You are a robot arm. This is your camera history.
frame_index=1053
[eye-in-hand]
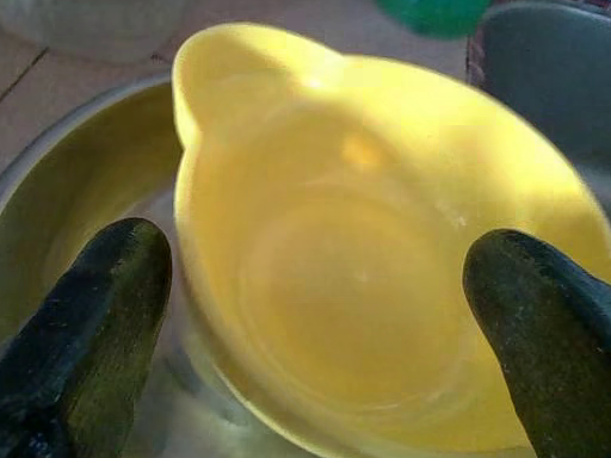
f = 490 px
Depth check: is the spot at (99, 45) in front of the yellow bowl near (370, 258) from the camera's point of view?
No.
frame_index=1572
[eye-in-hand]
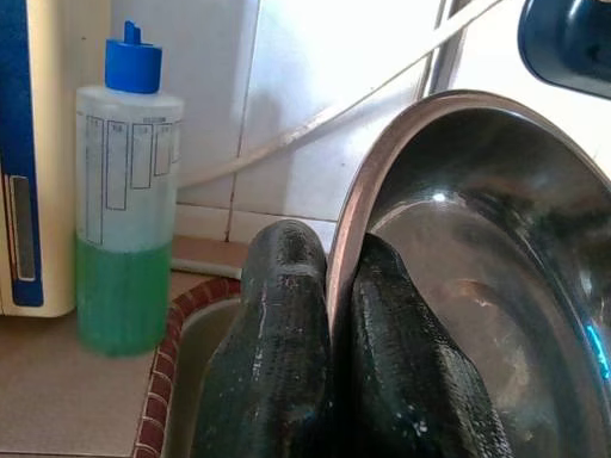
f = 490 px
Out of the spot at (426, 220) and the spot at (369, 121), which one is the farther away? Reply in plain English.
The spot at (369, 121) is more distant.
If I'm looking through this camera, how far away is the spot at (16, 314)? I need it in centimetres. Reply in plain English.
It's 30.1 cm away.
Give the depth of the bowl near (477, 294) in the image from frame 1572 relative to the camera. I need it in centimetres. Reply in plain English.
17.9 cm or so.
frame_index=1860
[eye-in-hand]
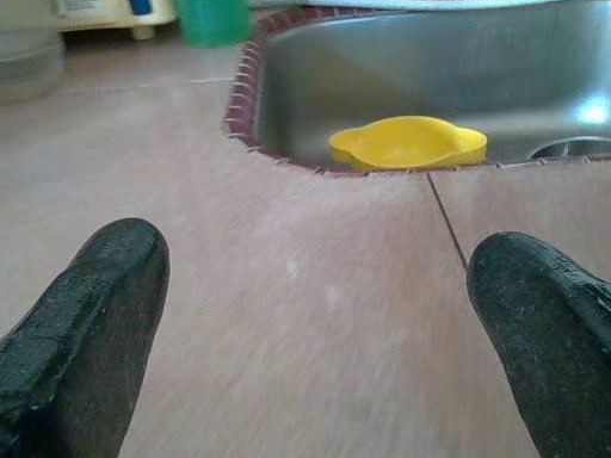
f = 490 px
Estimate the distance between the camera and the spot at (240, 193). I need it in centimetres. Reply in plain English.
It's 21.9 cm away.
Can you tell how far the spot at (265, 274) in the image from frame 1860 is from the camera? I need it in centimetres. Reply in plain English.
17.5 cm.
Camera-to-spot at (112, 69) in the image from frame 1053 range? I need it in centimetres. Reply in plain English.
Roughly 19.3 cm from the viewpoint.
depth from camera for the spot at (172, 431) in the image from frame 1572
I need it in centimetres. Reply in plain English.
The depth is 30.2 cm.
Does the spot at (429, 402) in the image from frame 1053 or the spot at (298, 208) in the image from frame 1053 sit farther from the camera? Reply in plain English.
It's the spot at (298, 208) in the image from frame 1053.
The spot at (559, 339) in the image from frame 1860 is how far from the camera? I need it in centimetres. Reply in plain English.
The spot at (559, 339) in the image from frame 1860 sits about 7.5 cm away.
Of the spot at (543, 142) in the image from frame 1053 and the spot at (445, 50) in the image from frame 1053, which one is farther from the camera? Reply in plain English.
The spot at (445, 50) in the image from frame 1053.
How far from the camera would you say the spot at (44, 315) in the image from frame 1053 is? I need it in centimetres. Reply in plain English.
6.5 cm or so.
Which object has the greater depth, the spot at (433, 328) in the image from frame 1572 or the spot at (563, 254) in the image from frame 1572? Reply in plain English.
It's the spot at (563, 254) in the image from frame 1572.
